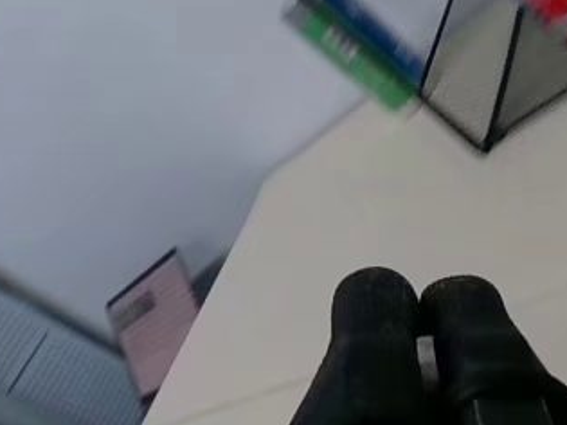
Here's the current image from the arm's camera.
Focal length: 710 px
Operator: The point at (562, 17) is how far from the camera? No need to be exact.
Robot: 42 cm
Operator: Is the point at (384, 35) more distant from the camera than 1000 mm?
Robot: No
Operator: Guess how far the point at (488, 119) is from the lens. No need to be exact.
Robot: 48 cm
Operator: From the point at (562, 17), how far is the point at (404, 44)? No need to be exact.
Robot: 19 cm
